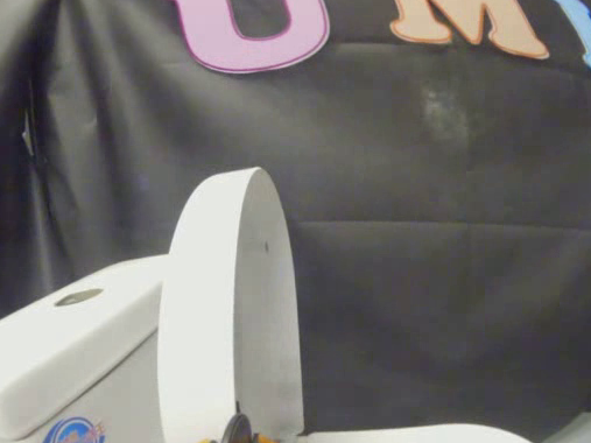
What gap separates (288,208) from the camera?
0.712m

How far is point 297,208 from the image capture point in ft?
2.326

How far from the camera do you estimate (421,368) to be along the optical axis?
0.708 metres

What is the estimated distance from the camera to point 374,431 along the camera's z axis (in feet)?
1.516

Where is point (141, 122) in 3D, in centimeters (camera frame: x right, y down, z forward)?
(-28.9, -23.6, 69.4)

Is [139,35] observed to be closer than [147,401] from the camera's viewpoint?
No

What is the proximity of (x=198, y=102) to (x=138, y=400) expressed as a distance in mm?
631

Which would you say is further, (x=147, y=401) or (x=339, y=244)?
(x=339, y=244)

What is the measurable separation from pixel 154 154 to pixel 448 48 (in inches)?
24.42

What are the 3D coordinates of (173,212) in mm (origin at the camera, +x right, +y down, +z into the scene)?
(-232, -25, 710)

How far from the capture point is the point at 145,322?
0.294 meters

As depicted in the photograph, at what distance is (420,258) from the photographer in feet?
2.276

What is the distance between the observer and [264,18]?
663mm

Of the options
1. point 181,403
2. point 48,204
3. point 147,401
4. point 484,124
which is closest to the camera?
point 181,403

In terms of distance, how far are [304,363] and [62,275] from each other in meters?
0.515

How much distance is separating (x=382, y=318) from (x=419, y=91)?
1.655ft

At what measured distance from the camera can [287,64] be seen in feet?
2.230
